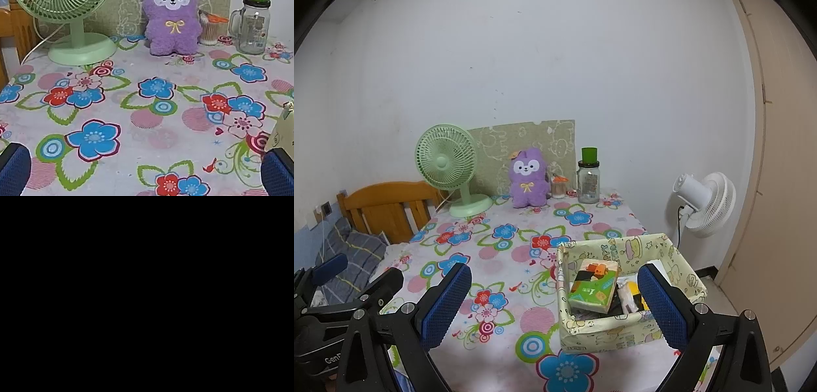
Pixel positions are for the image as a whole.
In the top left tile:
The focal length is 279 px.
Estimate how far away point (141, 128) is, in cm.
43.1
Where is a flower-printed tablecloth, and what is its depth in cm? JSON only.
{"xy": [122, 157], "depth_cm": 37.6}
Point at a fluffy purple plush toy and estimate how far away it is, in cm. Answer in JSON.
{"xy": [172, 13], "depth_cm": 65.6}
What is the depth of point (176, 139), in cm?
40.8
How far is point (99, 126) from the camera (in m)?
0.435
